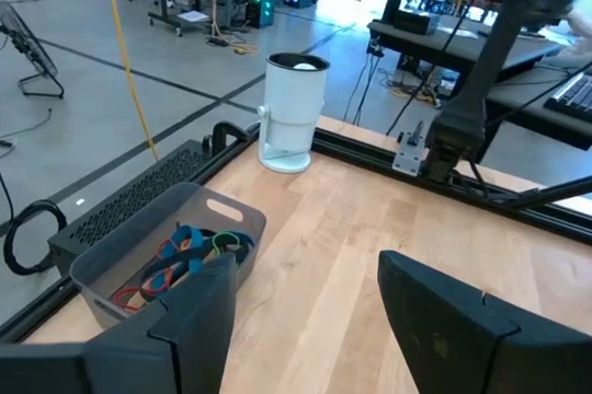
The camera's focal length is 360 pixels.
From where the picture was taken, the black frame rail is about 63.6 cm away.
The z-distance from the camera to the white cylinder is 60.2 cm.
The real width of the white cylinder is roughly 10.6 cm.
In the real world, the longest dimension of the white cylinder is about 21.2 cm.
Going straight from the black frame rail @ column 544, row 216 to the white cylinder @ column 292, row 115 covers 49.1 cm.
